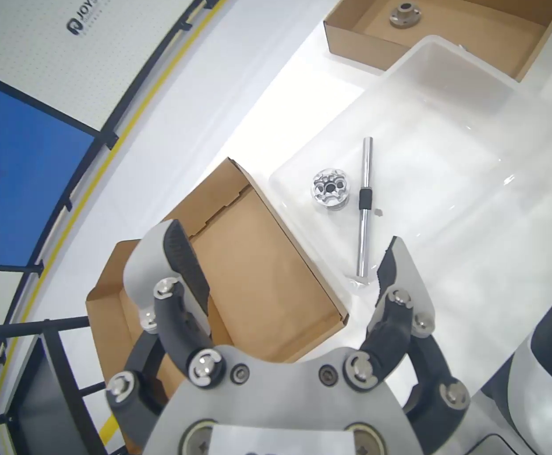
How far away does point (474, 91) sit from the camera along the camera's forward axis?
0.274m

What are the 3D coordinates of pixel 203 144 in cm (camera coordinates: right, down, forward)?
(-40.8, -46.8, 117.3)

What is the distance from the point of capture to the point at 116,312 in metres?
0.449

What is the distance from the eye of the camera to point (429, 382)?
6.7 centimetres

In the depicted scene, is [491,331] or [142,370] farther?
[491,331]

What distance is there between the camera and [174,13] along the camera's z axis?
133.3 cm

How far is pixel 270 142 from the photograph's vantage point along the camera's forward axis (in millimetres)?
413

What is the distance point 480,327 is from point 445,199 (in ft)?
0.564

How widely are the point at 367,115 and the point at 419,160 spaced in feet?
0.366

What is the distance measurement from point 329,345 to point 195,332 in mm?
301

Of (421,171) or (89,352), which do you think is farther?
(89,352)

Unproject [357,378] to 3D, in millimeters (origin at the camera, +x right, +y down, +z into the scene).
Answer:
(22, 41, 56)

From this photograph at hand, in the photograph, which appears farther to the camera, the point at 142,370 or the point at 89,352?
the point at 89,352

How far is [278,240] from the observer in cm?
37.4

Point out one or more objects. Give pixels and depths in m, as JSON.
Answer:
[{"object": "thin metal rod", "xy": [364, 206], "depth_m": 0.319}, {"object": "round silver hub", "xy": [330, 190], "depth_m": 0.302}]

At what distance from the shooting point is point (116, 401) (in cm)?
6.1

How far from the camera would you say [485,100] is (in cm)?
27.4

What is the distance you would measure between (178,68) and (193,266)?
5.881 ft
